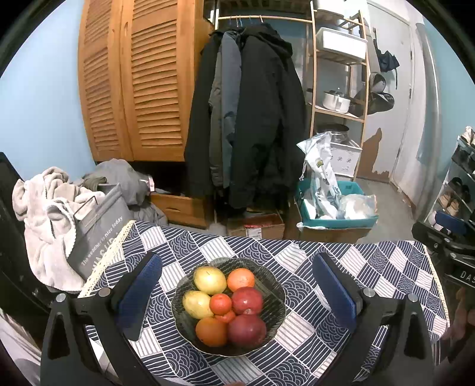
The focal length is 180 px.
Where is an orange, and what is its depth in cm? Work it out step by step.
Position in the image: (241, 279)
Edge pixels: (226, 282), (254, 275)
Size in the image = √((254 - 226)² + (282 - 275)²) = 29 px
Actual size ≈ 6.4 cm
Depth = focal length × actual size / size in the image = 180 × 6.4 / 29 = 39.7 cm
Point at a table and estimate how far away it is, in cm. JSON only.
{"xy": [386, 267], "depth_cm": 40.5}
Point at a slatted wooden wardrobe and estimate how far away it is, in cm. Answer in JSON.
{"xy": [134, 80], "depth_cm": 59.8}
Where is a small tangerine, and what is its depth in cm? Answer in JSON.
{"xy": [220, 303], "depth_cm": 31.0}
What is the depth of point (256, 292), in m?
0.340
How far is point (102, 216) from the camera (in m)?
0.466
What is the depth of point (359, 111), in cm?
71.5
